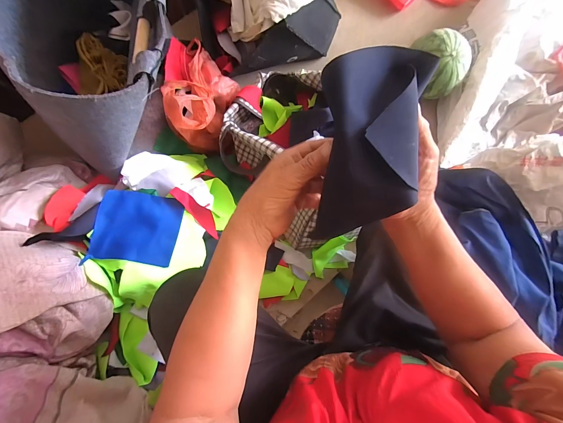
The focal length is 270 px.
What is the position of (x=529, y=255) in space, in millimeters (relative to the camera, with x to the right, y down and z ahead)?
(518, 92, 560)

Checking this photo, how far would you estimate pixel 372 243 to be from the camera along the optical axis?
510mm

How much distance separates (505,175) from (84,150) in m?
0.90

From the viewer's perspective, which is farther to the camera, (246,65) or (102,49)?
(246,65)

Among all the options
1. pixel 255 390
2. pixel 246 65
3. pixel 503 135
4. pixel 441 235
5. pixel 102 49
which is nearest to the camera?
pixel 441 235

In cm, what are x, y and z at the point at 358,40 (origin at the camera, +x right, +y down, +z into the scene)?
(25.7, -56.8, 89.1)

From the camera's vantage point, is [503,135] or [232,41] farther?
[503,135]

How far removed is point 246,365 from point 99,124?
1.392 feet

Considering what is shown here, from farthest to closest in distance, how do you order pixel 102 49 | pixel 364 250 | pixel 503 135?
pixel 503 135 → pixel 102 49 → pixel 364 250

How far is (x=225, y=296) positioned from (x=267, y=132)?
1.880ft

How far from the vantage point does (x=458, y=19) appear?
0.91 m

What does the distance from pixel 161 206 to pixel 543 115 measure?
42.30 inches

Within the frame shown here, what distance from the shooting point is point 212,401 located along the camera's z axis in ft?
0.82

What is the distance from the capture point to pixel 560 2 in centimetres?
85.7

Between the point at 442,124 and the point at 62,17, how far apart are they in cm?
100.6

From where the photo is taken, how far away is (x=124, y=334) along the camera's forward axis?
54.4 cm

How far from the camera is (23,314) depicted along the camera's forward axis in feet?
1.35

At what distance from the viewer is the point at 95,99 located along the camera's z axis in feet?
1.26

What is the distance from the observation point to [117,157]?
53.5cm

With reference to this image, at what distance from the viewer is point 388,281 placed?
46.9 centimetres

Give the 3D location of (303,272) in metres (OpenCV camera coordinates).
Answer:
(0.060, 0.167, 0.730)

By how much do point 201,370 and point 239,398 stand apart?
0.07 meters

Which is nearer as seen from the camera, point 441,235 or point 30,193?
point 441,235
